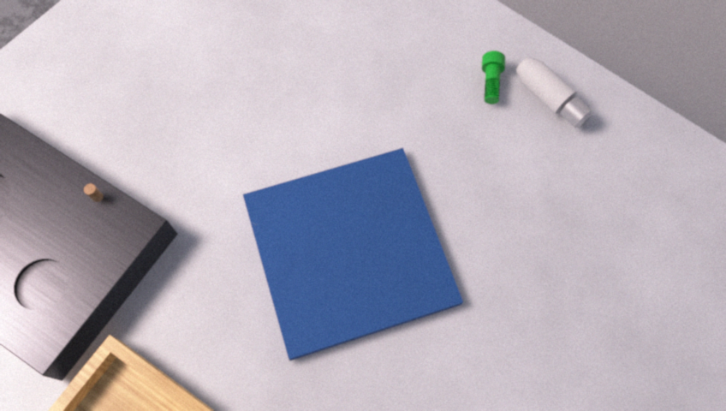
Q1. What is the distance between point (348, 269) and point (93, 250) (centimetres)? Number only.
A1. 11

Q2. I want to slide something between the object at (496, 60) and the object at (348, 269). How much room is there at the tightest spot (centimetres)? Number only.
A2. 5

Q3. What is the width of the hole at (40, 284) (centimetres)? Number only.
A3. 2

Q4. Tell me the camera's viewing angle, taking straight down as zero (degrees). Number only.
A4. 22

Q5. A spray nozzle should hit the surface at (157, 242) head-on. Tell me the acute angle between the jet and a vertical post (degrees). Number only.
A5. 90

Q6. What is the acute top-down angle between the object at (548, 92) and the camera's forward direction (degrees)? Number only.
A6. 42

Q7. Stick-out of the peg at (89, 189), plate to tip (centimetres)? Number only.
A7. 1

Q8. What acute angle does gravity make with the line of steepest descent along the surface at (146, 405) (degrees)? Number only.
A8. 90

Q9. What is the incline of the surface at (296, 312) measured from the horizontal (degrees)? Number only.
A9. 0

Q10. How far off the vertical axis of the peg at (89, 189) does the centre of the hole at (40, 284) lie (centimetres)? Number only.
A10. 5

